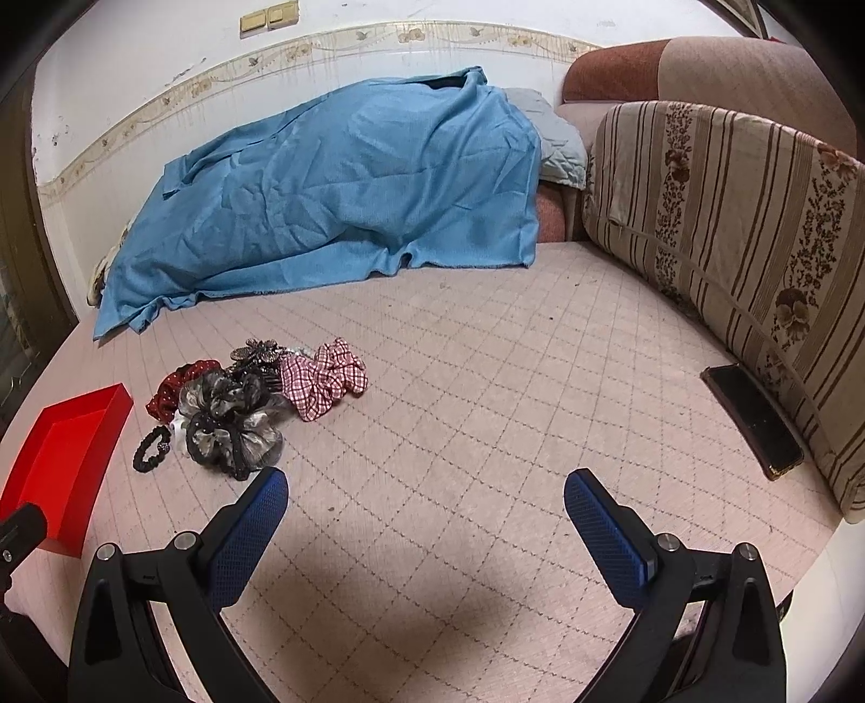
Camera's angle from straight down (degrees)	54 deg
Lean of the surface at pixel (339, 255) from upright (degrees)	46 deg
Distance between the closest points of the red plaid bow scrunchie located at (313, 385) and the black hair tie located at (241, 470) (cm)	5.7 cm
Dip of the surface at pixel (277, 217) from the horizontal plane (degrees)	81 deg
